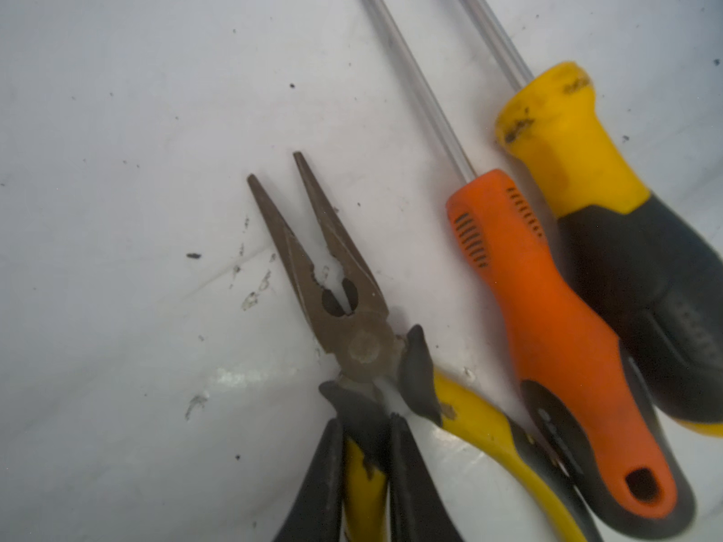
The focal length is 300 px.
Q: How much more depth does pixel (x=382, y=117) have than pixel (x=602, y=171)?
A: About 2.0 cm.
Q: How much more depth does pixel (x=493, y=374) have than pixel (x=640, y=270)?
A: About 2.4 cm.
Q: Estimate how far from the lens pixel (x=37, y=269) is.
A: About 9.6 cm.
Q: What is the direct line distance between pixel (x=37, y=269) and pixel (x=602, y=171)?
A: About 17.0 cm.
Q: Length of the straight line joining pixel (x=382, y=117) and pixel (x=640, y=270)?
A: About 8.6 cm.
